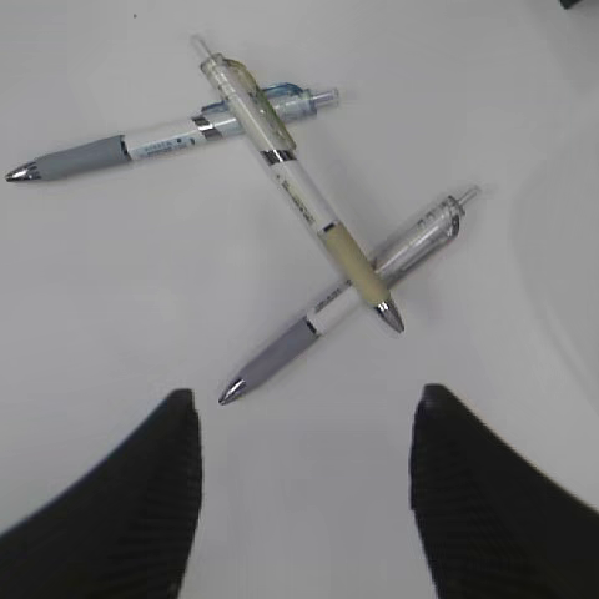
### Does reaching the grey pen at pixel <436, 230> mean moving the hand left or right? Reply in plain English.
Going by the photo, right.

### how far forward along the gripper's pointing direction is the grey pen at pixel <436, 230> relative to the finger tips
(in inches) Reply in plain English.
Approximately 6.0 inches.

